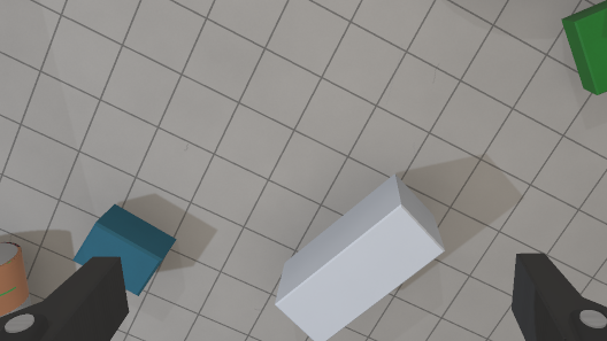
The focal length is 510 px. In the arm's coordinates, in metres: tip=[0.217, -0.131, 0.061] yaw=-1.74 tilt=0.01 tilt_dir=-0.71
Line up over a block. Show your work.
Block: at (127, 243)
Spot straight below the gripper: (338, 116)
Gap right in the image ≈ -0.109 m
Gap up in the image ≈ -0.060 m
Image right, in the arm's axes = (cos(yaw), sin(yaw)) = (cos(-1.74), sin(-1.74)) = (-0.168, -0.986)
Image up, in the arm's axes = (-sin(yaw), cos(yaw)) = (0.986, -0.168)
Move = gap right × image right + gap up × image up = -0.109 × (-0.168, -0.986) + (-0.060) × (0.986, -0.168) = (-0.041, 0.118) m
Target = tip + move = (0.217, -0.131) + (-0.041, 0.118) = (0.176, -0.013) m
Length of the move = √((-0.041)² + 0.118²) = 0.125 m
Lined up before moving (within 0.02 m)? 0.125 ≥ 0.02, so no
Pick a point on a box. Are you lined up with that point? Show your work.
Box: at (358, 261)
Spot straight below the gripper: (338, 116)
Gap right in the image ≈ 0.010 m
Gap up in the image ≈ -0.062 m
Image right, in the arm's axes = (cos(yaw), sin(yaw)) = (cos(-1.74), sin(-1.74)) = (-0.168, -0.986)
Image up, in the arm's axes = (-sin(yaw), cos(yaw)) = (0.986, -0.168)
Move = gap right × image right + gap up × image up = 0.010 × (-0.168, -0.986) + (-0.062) × (0.986, -0.168) = (-0.063, 0.001) m
Target = tip + move = (0.217, -0.131) + (-0.063, 0.001) = (0.154, -0.130) m
Length of the move = √((-0.063)² + 0.001²) = 0.063 m
Lined up (within 0.02 m)? 0.063 ≥ 0.02, so no
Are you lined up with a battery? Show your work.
Battery: at (7, 279)
Spot straight below the gripper: (338, 116)
Gap right in the image ≈ -0.174 m
Gap up in the image ≈ -0.080 m
Image right, in the arm's axes = (cos(yaw), sin(yaw)) = (cos(-1.74), sin(-1.74)) = (-0.168, -0.986)
Image up, in the arm's axes = (-sin(yaw), cos(yaw)) = (0.986, -0.168)
Move = gap right × image right + gap up × image up = -0.174 × (-0.168, -0.986) + (-0.080) × (0.986, -0.168) = (-0.050, 0.185) m
Target = tip + move = (0.217, -0.131) + (-0.050, 0.185) = (0.167, 0.054) m
Length of the move = √((-0.050)² + 0.185²) = 0.192 m
Lined up (within 0.02 m)? 0.192 ≥ 0.02, so no
